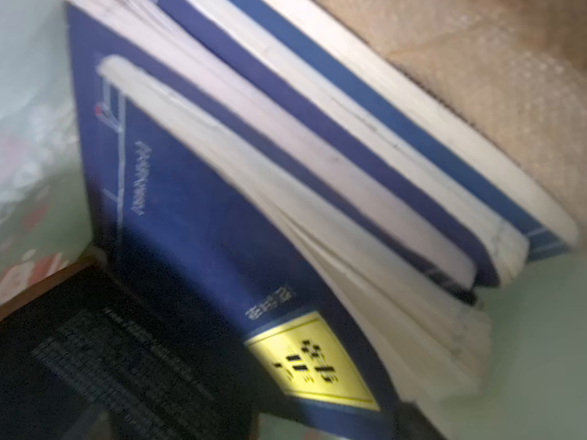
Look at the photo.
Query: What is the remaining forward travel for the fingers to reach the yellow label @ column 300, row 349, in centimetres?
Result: 4.2 centimetres or so.
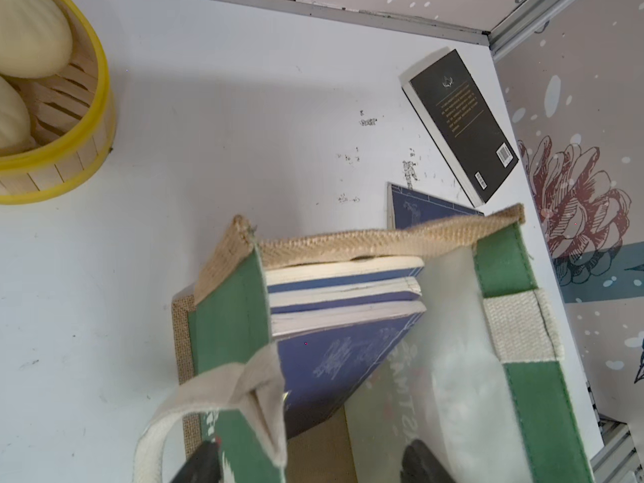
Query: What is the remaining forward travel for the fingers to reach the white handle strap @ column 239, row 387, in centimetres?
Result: 2.5 centimetres or so.
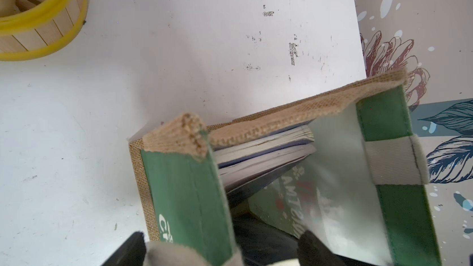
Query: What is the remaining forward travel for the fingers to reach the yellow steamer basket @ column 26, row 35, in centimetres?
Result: 14.1 centimetres or so.
